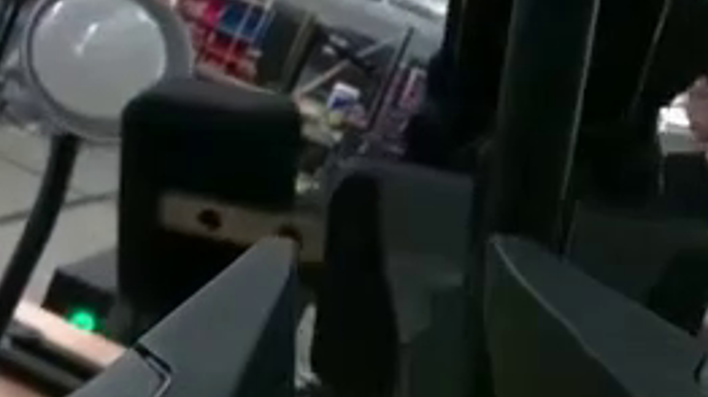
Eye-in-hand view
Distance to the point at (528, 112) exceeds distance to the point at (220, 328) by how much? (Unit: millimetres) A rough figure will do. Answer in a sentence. The distance from the camera to the point at (528, 112) exceeds that to the point at (220, 328) by 48 mm.
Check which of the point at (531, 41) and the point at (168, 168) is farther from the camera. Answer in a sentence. Depth comparison of the point at (531, 41) and the point at (168, 168): the farther is the point at (168, 168).
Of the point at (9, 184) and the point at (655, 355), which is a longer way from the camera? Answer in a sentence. Comparing the point at (9, 184) with the point at (655, 355), the object at greater depth is the point at (9, 184).
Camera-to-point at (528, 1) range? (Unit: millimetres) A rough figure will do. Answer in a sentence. From where the picture was taken, the point at (528, 1) is about 127 mm away.
